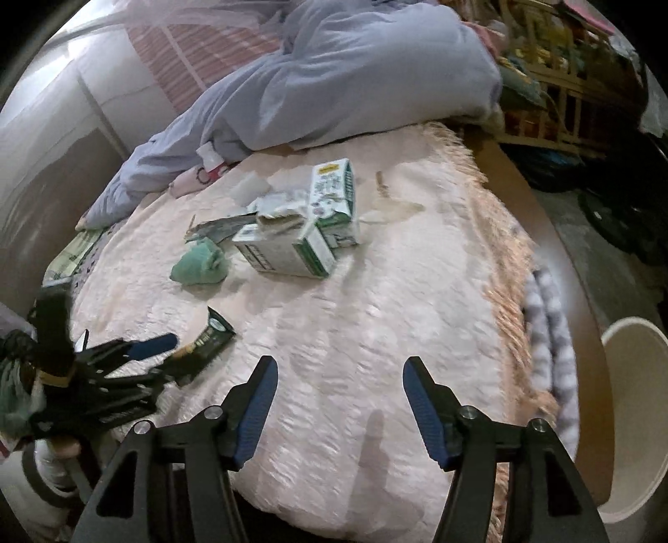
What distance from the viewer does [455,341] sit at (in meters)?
0.159

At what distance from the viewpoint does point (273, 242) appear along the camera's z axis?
22.2 cm

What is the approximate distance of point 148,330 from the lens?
0.313m

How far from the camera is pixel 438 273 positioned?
0.630 feet

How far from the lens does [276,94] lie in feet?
1.001

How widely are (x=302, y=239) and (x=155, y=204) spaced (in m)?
0.696

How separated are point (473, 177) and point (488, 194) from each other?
34mm

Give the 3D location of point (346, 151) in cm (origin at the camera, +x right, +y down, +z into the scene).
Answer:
(1.5, -21.4, 33.9)

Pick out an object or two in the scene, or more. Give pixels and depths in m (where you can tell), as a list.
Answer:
- white bin (634,417)
- wrapper (213,334): 0.226 m

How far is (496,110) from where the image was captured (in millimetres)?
257

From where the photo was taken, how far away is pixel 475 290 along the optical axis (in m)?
0.171

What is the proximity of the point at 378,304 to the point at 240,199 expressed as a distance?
0.316 metres

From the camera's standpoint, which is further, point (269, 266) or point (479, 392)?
point (269, 266)

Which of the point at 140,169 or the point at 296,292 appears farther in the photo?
the point at 140,169

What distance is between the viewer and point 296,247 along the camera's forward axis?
211mm

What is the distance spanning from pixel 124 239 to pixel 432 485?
2.925 ft

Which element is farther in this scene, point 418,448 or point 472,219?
point 472,219

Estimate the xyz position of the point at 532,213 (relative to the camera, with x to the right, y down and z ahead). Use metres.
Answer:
(0.208, -0.087, 0.203)
